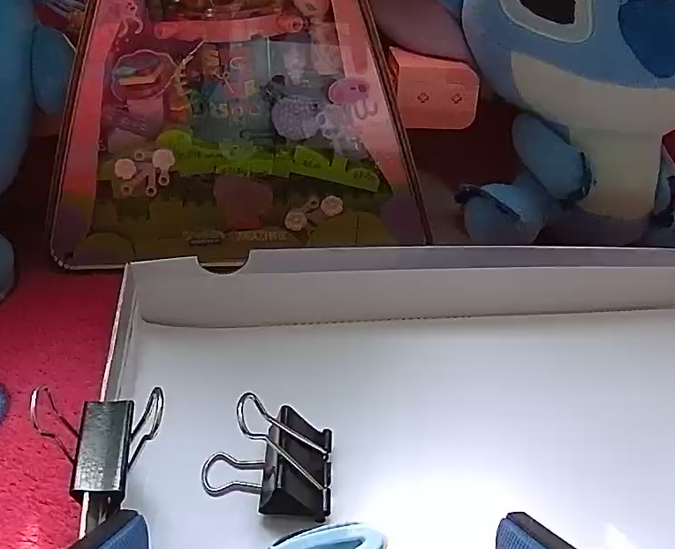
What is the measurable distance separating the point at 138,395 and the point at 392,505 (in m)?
0.097

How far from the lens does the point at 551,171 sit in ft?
0.999

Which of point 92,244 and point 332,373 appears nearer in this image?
point 332,373

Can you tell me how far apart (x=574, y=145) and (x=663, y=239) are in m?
0.073

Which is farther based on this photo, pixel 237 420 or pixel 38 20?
pixel 38 20

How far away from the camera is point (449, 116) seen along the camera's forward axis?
31.2 centimetres

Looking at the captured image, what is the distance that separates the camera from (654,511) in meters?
0.200

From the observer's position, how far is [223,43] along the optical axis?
26.6 centimetres

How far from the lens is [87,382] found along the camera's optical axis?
0.237 meters

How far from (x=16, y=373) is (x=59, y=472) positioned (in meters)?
0.057

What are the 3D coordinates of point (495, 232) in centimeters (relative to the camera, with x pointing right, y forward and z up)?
(7.3, 30.0, 2.0)

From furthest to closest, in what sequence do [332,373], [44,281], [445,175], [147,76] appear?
[445,175]
[44,281]
[147,76]
[332,373]

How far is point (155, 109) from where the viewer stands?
0.275 metres

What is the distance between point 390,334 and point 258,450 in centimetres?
7.9

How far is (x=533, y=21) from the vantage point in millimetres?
266

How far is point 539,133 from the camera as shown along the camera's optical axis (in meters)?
0.308

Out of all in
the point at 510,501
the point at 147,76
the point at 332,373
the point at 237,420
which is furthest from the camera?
the point at 147,76

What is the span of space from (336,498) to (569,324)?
5.46 inches

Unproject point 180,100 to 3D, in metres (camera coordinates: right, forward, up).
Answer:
(-0.067, 0.275, 0.077)

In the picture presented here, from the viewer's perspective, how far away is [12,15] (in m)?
0.245

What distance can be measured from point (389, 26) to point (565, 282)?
0.154m

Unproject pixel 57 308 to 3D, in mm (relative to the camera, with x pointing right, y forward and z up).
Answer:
(-123, 272, -13)

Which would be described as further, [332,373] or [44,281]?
[44,281]
